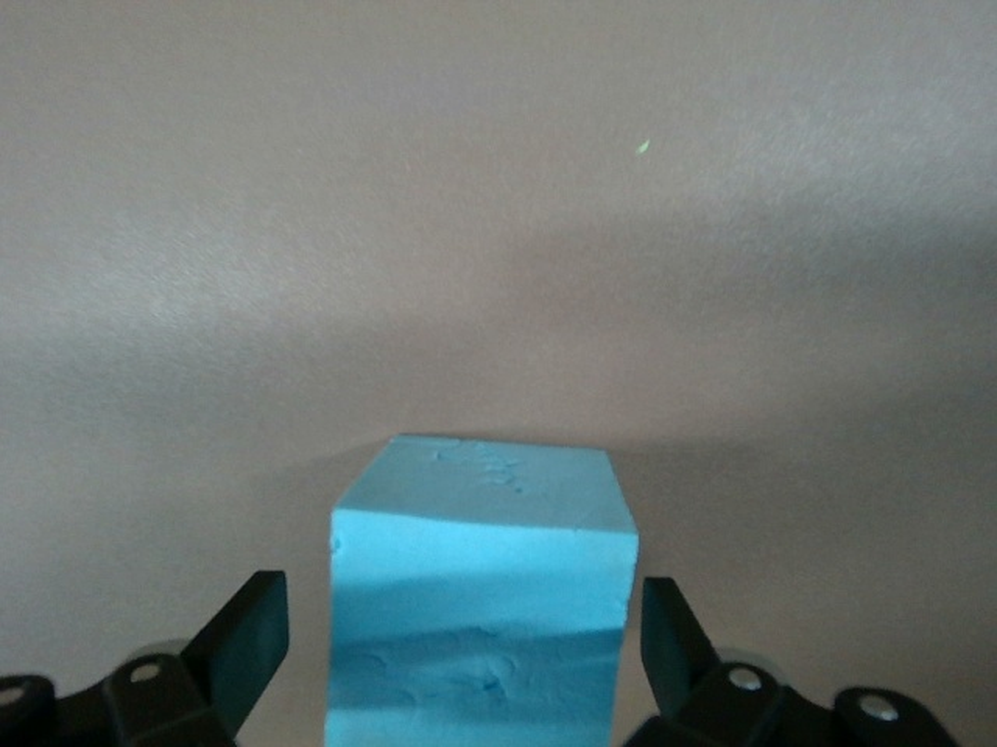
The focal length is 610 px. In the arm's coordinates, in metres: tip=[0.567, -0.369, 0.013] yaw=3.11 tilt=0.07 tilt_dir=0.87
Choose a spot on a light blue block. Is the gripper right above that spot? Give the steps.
Light blue block: at (483, 599)
Going straight down, the gripper lands at: (465, 608)
Error right in the image ≈ 0.008 m
Error up in the image ≈ 0.024 m
Image right, in the arm's axes = (cos(yaw), sin(yaw)) = (cos(3.11), sin(3.11)) = (-1.000, 0.032)
Image up, in the arm's axes = (-sin(yaw), cos(yaw)) = (-0.032, -1.000)
Move = error right × image right + error up × image up = 0.008 × (-1.000, 0.032) + 0.024 × (-0.032, -1.000) = (-0.009, -0.024) m
Goal = tip + move = (0.567, -0.369) + (-0.009, -0.024) = (0.558, -0.393) m
Distance to move = √((-0.009)² + (-0.024)²) = 0.026 m
Lined up (within 0.02 m)? 0.026 ≥ 0.02, so no
